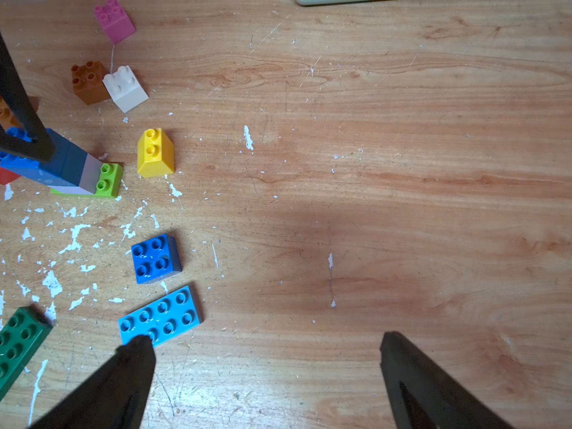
Input: Say the depth of the light blue plate at pixel (161,315). Use cm. Digits only.
Output: 19.5
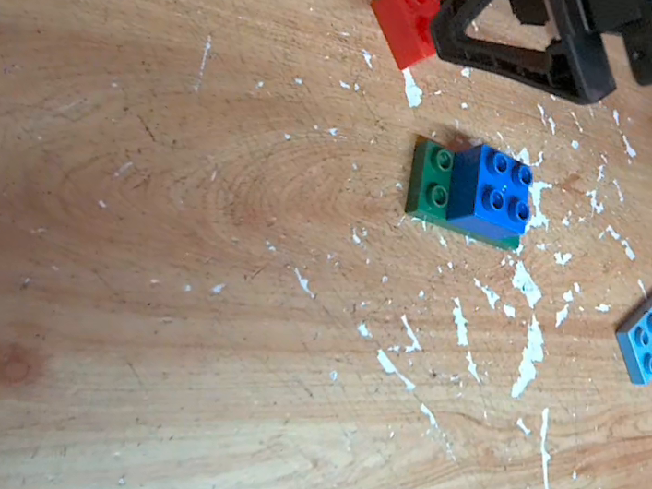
Input: Say the depth of the point at (95,84). Use cm. Digits only.
Output: 22.1
